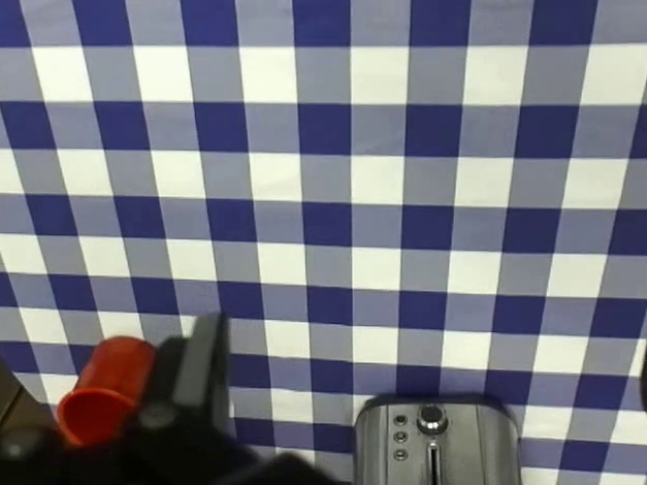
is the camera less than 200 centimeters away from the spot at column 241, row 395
Yes
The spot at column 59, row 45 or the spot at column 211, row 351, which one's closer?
spot at column 211, row 351
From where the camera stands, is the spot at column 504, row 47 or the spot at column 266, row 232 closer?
spot at column 504, row 47
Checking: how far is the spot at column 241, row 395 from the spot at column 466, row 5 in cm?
43.1
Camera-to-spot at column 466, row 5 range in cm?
51.5
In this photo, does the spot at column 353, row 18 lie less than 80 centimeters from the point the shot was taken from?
Yes
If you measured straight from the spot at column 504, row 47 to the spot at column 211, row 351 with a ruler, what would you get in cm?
44.6
